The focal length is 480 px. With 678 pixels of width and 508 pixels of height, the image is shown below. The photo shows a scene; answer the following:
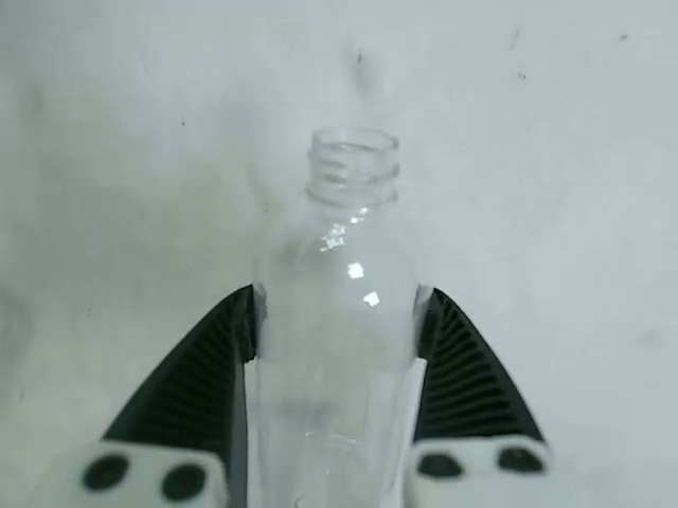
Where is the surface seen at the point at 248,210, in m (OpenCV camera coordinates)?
(-0.033, -0.015, 0.157)

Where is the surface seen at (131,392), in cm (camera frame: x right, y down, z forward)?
(-7.8, 5.0, 17.2)

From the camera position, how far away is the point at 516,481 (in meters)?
0.07

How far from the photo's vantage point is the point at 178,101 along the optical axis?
14.8cm

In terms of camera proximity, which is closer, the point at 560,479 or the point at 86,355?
the point at 560,479

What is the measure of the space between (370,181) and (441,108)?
3.2 cm

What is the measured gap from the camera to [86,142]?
0.495ft

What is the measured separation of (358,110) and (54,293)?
0.12 metres

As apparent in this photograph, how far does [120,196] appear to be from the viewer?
155 mm

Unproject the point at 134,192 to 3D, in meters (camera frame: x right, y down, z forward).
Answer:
(-0.069, -0.020, 0.155)

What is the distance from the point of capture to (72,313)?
165 millimetres

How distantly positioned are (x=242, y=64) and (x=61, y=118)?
0.06 metres

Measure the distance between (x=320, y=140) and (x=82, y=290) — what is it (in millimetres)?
96

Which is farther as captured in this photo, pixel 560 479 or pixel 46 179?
pixel 46 179

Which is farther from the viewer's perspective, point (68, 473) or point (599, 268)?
point (599, 268)

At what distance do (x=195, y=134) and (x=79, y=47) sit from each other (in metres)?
0.04

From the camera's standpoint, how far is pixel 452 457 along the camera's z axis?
0.08 meters

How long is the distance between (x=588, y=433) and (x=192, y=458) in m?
0.16

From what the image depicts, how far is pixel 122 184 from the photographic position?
0.15 metres

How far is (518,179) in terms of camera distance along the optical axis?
0.15m

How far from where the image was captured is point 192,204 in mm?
156
